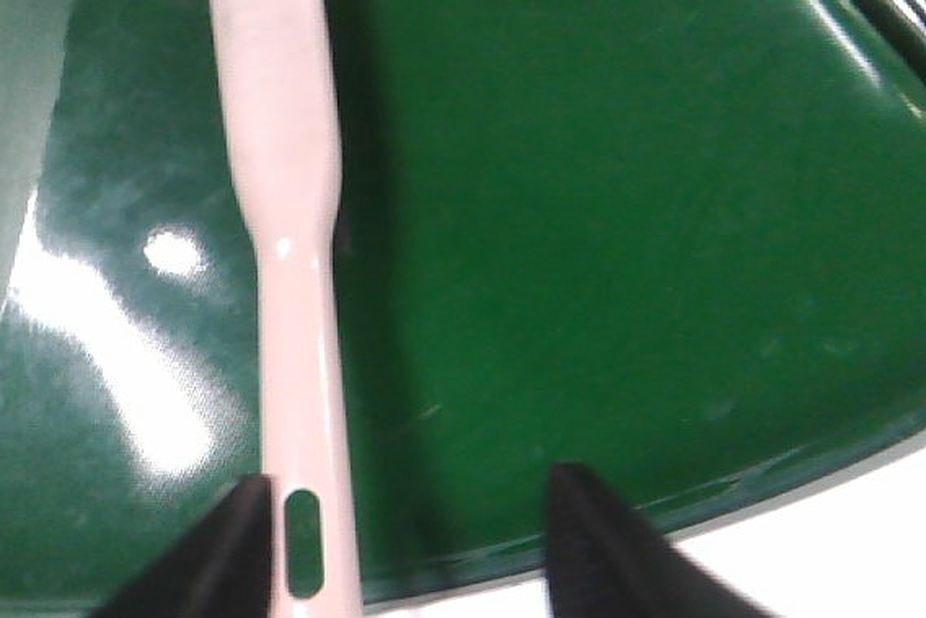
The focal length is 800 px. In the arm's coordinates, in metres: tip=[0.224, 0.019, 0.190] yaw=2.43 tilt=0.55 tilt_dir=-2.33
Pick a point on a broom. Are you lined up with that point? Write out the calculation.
Broom: at (286, 175)
Going straight down, the gripper lands at: (381, 492)
Gap right in the picture: about -0.035 m
Gap up in the picture: about 0.103 m
Picture right, in the arm's axes = (cos(yaw), sin(yaw)) = (cos(2.43), sin(2.43)) = (-0.757, 0.653)
Picture up, in the arm's axes = (-sin(yaw), cos(yaw)) = (-0.653, -0.757)
Move = gap right * picture right + gap up * picture up = -0.035 * (-0.757, 0.653) + 0.103 * (-0.653, -0.757) = (-0.041, -0.101) m
Goal = tip + move = (0.224, 0.019) + (-0.041, -0.101) = (0.183, -0.082) m
Length of the move = sqrt((-0.041)^2 + (-0.101)^2) = 0.109 m
Lined up (within 0.02 m)? 0.109 >= 0.02, so no
